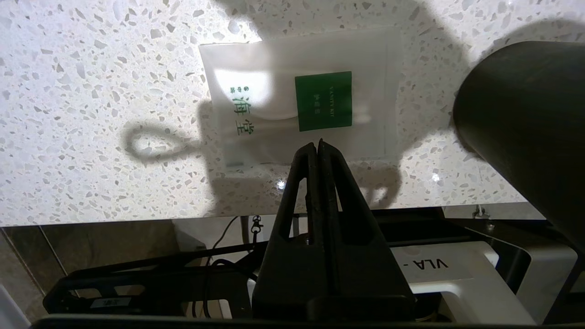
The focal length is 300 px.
Question: how wide the green label is?
Answer: Around 29 millimeters, I'd say.

Question: How long would a straight line from the green label to the speckled counter be?
Answer: About 121 millimeters, straight-line.

Question: For this image, determine the depth of the speckled counter.
Answer: Depth: 154 millimeters.

